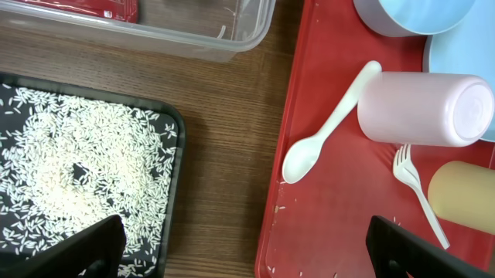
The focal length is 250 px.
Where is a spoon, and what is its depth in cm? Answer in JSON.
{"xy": [303, 154], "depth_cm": 26.1}
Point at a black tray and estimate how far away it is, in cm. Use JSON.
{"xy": [14, 80], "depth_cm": 21.1}
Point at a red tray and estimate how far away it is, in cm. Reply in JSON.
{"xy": [349, 190], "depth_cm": 28.3}
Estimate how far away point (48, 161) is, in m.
0.224
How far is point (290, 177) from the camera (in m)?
0.263
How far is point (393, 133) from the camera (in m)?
0.238
